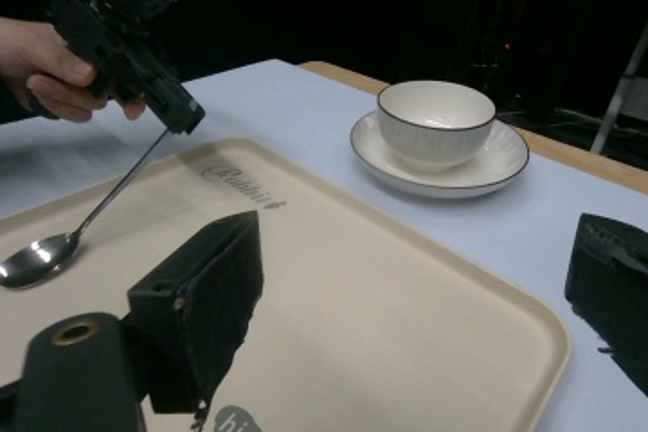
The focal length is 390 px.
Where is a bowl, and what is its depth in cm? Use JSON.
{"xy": [436, 116], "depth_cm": 41.8}
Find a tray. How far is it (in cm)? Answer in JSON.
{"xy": [398, 342], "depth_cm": 24.2}
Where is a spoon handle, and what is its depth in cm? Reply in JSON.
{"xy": [119, 186], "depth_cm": 31.1}
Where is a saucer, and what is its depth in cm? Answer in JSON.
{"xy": [510, 148], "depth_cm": 40.3}
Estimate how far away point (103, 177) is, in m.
0.375
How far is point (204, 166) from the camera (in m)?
0.390
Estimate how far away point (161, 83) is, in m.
0.301
